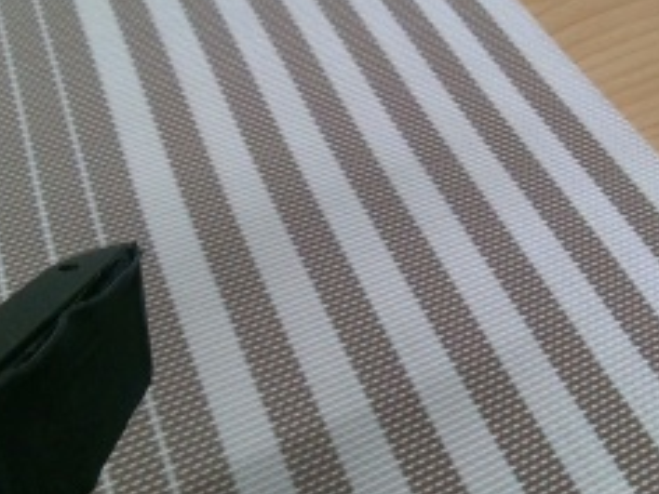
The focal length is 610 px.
Query: What distance separates the point at (397, 191) from the camera? Roughly is fine.
Result: About 7 in.
Query: Could you work out the distance between the point at (138, 180) and the point at (652, 461)? Roughly is fine.
Result: Around 6 in.
Query: The point at (361, 478) and the point at (300, 294): distance? Roughly is fine.
Result: Roughly 2 in.
Query: Pick the farther one: the point at (138, 180) or the point at (652, 461).
Result: The point at (138, 180) lies farther out.
